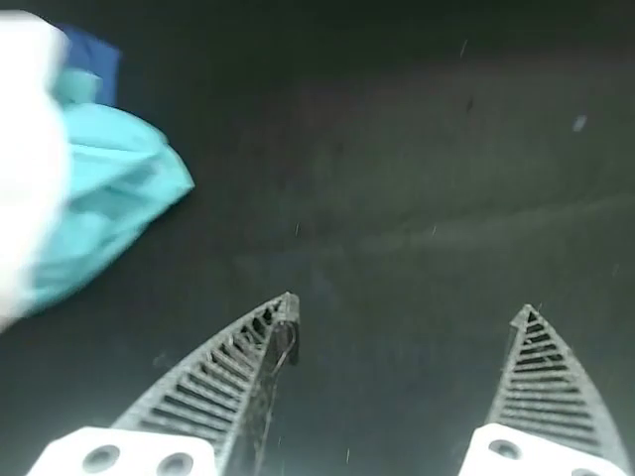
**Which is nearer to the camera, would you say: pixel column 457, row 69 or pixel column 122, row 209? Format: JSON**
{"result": "pixel column 122, row 209"}

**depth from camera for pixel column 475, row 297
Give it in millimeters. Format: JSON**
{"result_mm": 308}

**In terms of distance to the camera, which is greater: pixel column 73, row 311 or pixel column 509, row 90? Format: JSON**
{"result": "pixel column 509, row 90"}

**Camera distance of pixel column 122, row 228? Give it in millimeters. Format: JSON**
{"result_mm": 299}

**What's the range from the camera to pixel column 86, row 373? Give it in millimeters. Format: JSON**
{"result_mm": 272}

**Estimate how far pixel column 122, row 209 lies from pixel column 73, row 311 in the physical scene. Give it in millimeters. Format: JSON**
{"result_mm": 72}

